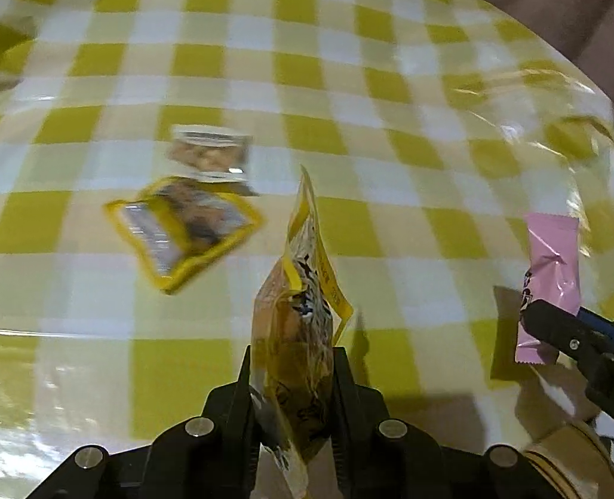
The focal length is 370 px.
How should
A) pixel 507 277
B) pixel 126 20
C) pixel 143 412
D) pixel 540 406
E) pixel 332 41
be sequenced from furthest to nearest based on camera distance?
1. pixel 332 41
2. pixel 126 20
3. pixel 507 277
4. pixel 540 406
5. pixel 143 412

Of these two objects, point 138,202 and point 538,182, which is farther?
point 538,182

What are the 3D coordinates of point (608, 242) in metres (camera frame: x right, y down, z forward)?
(0.348, -0.011, 0.318)

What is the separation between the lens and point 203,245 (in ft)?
0.712

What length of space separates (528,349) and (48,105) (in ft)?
1.382

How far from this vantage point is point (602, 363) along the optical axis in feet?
0.342

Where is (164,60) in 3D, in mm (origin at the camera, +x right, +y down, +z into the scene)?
(-149, -203, 334)

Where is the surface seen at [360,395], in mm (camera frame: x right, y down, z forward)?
(14, 38, 90)

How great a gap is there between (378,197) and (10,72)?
0.394 m

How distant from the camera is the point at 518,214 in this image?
1.169 ft

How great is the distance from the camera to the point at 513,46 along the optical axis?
15.54 inches

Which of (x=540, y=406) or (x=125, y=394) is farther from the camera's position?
(x=540, y=406)

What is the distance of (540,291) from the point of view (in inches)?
6.52

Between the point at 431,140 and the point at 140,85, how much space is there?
31.2 centimetres

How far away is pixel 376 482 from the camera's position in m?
0.064

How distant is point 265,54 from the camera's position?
37.6 centimetres

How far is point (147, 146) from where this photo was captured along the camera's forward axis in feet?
0.870

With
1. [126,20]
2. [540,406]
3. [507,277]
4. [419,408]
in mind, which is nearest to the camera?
[419,408]

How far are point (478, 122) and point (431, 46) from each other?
0.135 metres

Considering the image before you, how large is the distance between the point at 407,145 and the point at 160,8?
1.088 ft

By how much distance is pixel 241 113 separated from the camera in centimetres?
32.0

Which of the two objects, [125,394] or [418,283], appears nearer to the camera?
[125,394]

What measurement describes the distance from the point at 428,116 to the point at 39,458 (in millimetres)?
475
